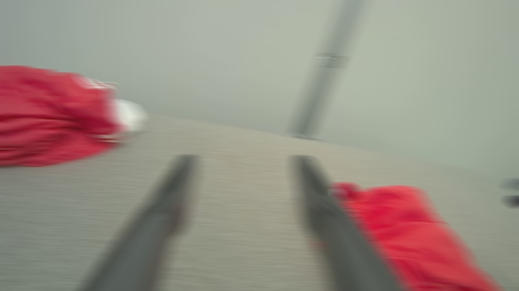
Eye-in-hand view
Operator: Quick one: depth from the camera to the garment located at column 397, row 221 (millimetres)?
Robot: 263 millimeters
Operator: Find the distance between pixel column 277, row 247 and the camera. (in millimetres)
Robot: 240 millimeters
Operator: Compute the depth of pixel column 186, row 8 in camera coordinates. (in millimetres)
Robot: 595 millimeters
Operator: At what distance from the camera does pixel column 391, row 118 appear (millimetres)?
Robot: 852 millimeters
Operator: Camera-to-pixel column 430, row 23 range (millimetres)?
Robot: 712 millimeters
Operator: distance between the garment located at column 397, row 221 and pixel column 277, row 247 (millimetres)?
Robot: 127 millimeters
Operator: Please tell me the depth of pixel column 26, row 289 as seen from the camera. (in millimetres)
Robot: 151 millimeters
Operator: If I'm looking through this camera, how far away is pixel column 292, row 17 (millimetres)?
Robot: 646 millimeters
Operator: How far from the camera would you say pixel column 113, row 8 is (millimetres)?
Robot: 567 millimeters
